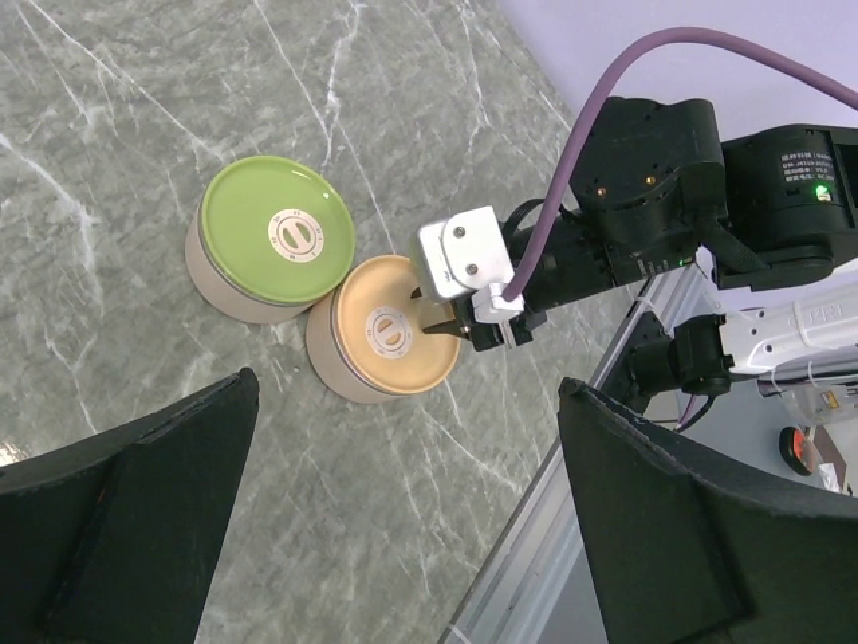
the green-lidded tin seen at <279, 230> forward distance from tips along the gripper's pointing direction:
21.9 cm
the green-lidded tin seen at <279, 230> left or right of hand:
Left
